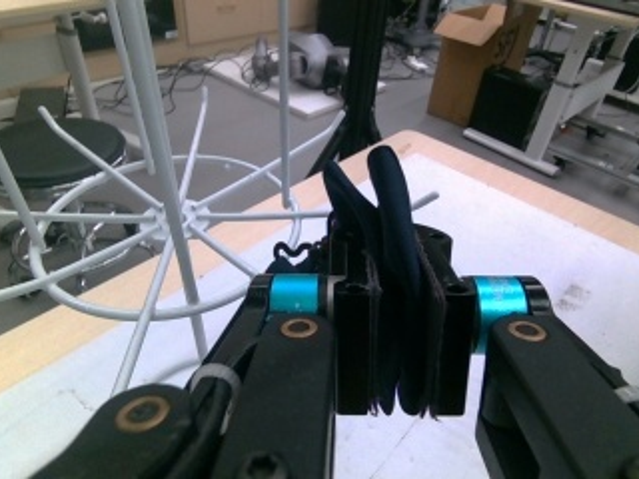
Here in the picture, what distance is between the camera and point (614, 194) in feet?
6.277

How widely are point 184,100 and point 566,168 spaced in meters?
1.982

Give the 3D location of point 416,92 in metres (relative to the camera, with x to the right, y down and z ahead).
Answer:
(0.606, -0.915, 2.664)

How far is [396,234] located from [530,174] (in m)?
2.164

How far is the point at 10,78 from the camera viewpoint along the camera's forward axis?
158.4cm

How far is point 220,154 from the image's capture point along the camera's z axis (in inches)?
75.99

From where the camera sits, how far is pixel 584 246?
1.705 feet

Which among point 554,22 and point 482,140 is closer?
point 482,140

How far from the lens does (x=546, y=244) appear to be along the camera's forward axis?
0.516 meters

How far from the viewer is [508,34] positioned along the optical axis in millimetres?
2086

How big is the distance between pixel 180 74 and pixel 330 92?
89.6cm

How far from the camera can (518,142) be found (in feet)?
6.825

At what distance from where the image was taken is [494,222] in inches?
21.47

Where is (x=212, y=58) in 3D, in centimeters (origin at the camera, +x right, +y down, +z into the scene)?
(-66.8, -114.0, 276.7)

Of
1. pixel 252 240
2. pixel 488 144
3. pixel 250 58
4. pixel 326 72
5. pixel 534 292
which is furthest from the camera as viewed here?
pixel 250 58

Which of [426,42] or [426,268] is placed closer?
[426,268]

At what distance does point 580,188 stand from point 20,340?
215.9 cm
